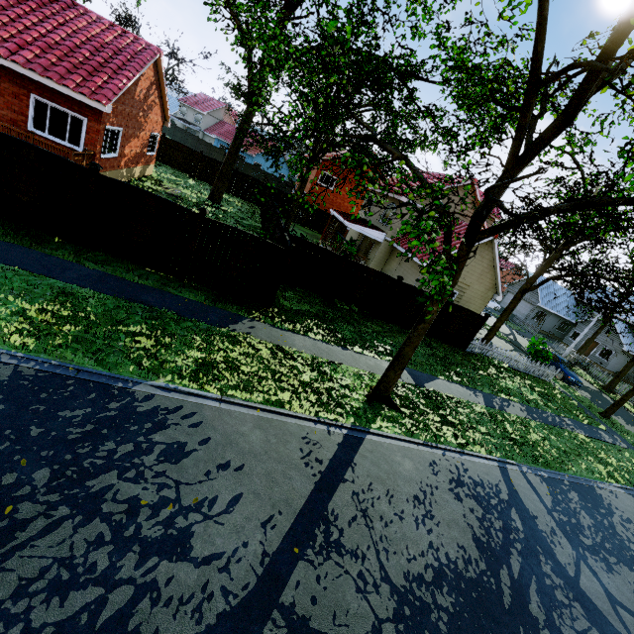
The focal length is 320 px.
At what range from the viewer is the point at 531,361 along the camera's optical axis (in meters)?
21.5

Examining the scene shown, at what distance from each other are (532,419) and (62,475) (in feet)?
54.6

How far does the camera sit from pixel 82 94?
41.8 feet

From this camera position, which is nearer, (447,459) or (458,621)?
(458,621)

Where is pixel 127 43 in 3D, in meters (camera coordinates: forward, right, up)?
(15.45, -9.24, 13.35)

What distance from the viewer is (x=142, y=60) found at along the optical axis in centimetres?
1516

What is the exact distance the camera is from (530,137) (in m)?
7.63

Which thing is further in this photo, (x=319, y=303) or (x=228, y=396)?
(x=319, y=303)

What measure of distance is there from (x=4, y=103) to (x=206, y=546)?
59.6 feet

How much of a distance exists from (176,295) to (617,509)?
644 inches

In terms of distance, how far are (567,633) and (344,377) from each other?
22.6 ft

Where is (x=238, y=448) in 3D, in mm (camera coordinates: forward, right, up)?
(6254, -1554, -2590)

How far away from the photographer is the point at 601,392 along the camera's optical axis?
90.0 feet

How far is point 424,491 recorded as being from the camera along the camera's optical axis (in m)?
7.46

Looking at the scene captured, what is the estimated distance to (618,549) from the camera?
348 inches

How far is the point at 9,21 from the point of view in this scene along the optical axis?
12664mm

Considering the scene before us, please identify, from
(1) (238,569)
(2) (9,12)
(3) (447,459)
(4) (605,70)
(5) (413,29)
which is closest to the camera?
(1) (238,569)

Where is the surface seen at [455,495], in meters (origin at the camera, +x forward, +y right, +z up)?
(7.81, 3.41, -4.41)

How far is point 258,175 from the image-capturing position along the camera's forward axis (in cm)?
5172

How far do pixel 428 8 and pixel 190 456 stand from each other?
95.5 ft

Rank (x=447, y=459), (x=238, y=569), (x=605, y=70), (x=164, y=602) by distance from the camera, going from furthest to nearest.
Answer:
1. (x=447, y=459)
2. (x=605, y=70)
3. (x=238, y=569)
4. (x=164, y=602)

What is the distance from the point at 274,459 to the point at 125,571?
292 cm

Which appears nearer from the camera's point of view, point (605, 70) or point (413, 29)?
point (605, 70)
